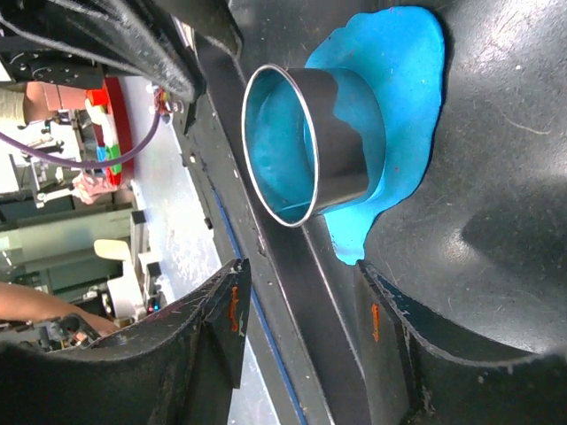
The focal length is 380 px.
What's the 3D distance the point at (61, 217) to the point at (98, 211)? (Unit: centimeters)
approximately 44.8 centimeters

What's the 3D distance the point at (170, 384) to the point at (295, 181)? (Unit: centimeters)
approximately 14.7 centimeters

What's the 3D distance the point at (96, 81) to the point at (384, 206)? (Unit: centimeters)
approximately 34.0 centimeters

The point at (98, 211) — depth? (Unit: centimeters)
approximately 546.1 centimeters

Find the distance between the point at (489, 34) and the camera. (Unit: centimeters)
approximately 11.5 centimeters

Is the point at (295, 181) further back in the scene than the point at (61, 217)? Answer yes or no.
no

